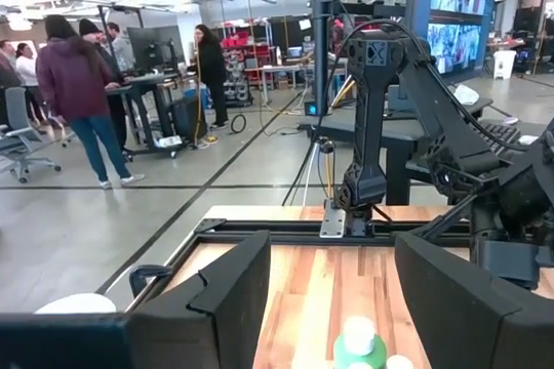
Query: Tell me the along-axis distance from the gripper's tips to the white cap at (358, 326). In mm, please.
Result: 143 millimetres.
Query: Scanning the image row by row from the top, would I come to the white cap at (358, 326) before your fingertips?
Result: No.
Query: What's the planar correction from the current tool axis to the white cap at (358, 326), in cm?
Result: 3.9 centimetres to the right, then 16.5 centimetres down.
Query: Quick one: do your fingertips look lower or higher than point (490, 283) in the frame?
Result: Higher.
